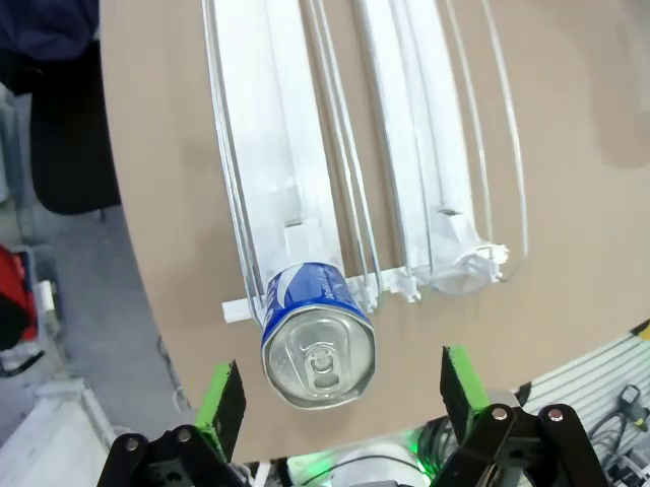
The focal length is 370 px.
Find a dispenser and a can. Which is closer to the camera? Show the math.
Dispenser: pixel (296, 152), depth ~ 26.4 cm
Can: pixel (316, 341), depth ~ 15.2 cm
Comparison: 15.2 < 26.4
Closer to the camera: can
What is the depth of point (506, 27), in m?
0.266
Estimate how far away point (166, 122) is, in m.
0.248
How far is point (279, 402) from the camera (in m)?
0.316
